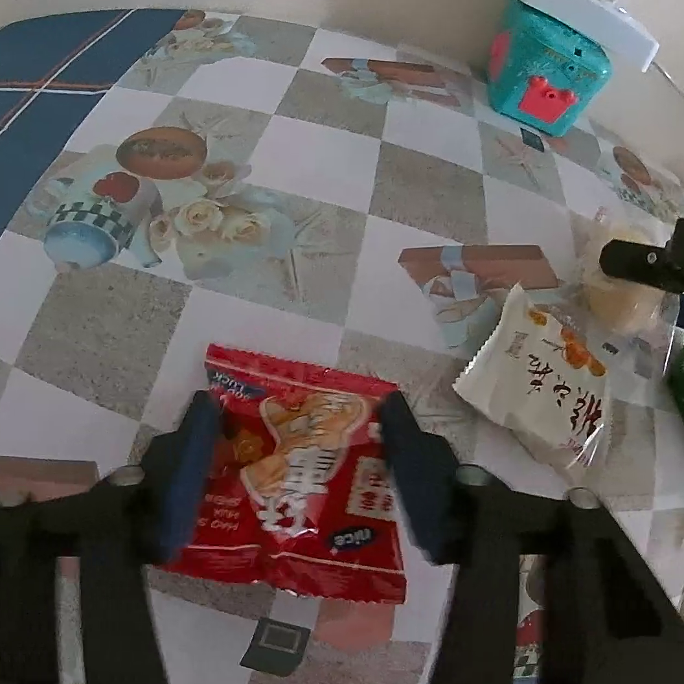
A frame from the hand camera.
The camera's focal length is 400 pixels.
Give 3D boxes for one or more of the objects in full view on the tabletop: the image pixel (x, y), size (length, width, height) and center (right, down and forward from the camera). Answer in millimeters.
white snack packet: [535, 377], [81, 57, 20], [92, 25, 162] mm

